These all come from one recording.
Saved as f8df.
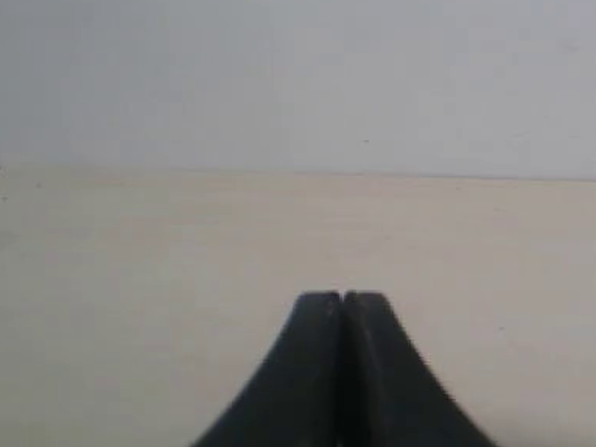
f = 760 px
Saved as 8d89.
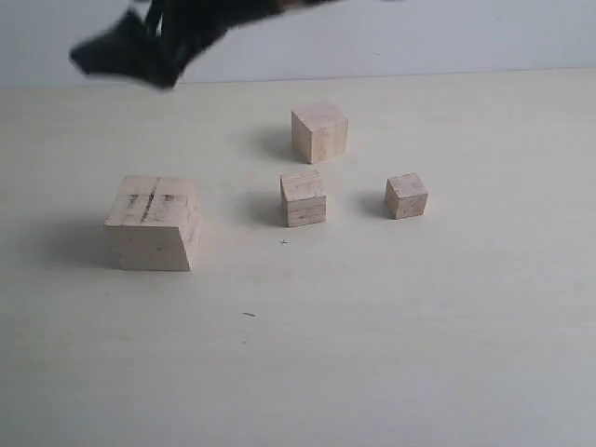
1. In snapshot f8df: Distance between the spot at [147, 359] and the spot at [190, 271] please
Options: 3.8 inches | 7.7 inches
3.8 inches
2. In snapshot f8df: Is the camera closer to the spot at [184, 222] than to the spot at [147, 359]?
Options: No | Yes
No
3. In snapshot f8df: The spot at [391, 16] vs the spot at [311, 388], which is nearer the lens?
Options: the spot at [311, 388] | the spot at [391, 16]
the spot at [311, 388]
